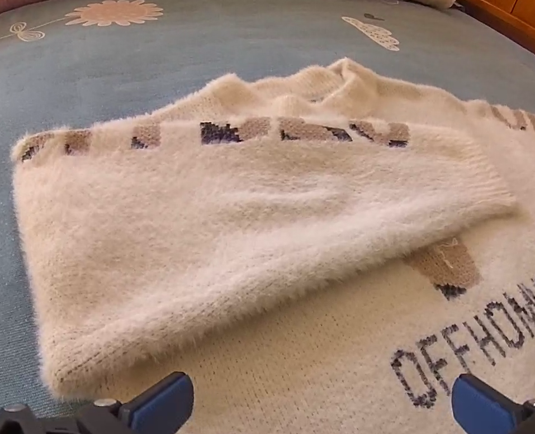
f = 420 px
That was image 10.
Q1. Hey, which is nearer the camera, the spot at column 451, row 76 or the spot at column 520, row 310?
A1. Closer: the spot at column 520, row 310

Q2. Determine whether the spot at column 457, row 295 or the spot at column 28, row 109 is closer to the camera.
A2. The spot at column 457, row 295, I think.

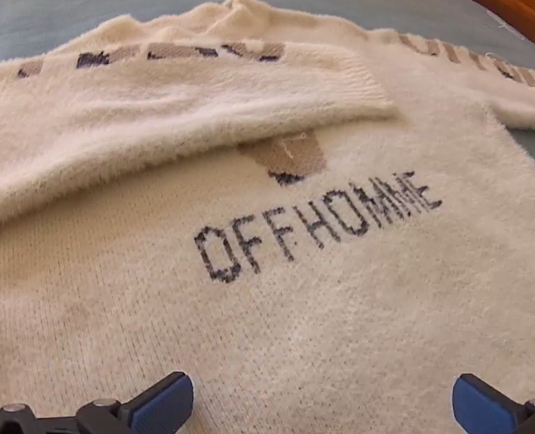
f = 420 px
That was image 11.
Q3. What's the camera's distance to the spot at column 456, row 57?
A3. About 45.4cm from the camera.

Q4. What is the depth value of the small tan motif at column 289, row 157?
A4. I'd say 25.6cm.

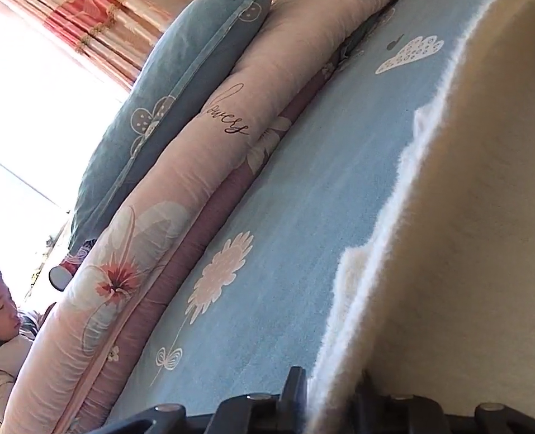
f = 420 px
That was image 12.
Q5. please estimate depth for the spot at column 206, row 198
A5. Somewhere near 71.0cm.

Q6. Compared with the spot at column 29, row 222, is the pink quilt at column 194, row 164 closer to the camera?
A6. Yep

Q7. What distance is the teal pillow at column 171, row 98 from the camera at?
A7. 77.9cm from the camera.

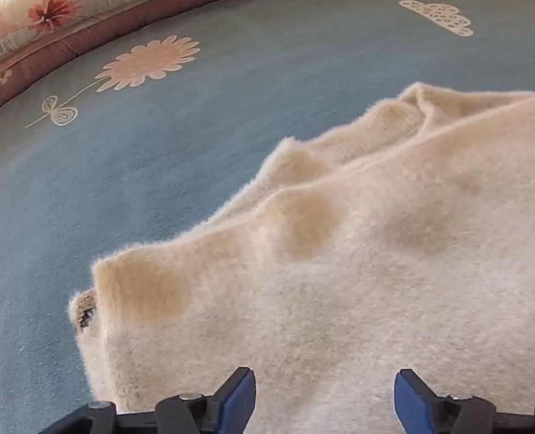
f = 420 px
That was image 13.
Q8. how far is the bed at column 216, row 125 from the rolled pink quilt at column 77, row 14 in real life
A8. Estimated: 39.4cm.

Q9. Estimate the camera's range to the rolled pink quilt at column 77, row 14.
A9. 55.7cm, roughly.

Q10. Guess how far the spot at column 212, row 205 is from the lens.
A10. Estimated at 31.6cm.

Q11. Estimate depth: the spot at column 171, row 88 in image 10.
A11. I'd estimate 37.4cm.

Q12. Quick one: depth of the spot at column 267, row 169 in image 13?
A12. 29.9cm.

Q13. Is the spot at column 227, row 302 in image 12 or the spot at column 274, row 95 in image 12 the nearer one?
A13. The spot at column 227, row 302 in image 12 is nearer.

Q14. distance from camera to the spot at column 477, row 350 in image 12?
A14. About 14.1cm from the camera.

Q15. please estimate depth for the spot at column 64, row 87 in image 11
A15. 26.3cm.

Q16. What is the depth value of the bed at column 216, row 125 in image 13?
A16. Approximately 38.4cm.

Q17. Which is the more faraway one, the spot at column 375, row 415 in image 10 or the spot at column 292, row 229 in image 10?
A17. The spot at column 292, row 229 in image 10 is the farther one.

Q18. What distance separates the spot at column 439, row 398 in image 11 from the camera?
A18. Around 16.1cm.

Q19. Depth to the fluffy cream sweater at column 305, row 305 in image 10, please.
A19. Maybe 21.0cm.

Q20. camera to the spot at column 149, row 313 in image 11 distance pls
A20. Close to 17.2cm.

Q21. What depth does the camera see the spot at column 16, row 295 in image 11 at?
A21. Maybe 16.5cm.

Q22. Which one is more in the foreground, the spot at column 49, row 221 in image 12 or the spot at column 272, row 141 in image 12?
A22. The spot at column 272, row 141 in image 12.

